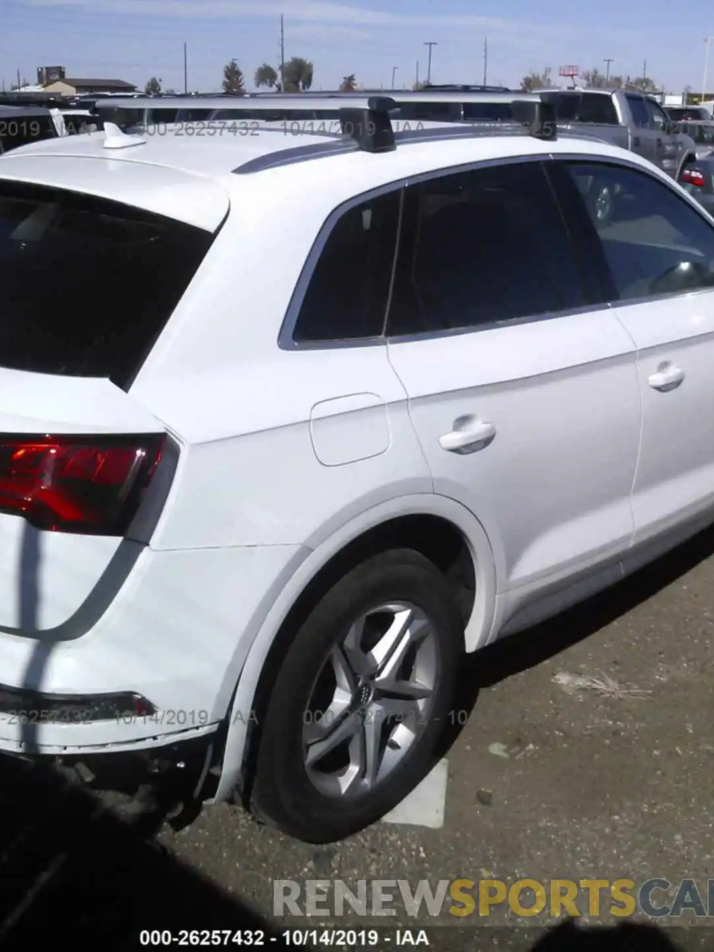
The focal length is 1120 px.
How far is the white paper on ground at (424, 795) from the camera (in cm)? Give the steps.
Edge pixels: (446, 758), (384, 821)
Actual size: about 26.2 cm
Apparent size = sqrt((446 - 384)^2 + (821 - 758)^2) = 88 px
Depth = focal length * actual size / apparent size = 1120 * 26.2 / 88 = 333.5 cm
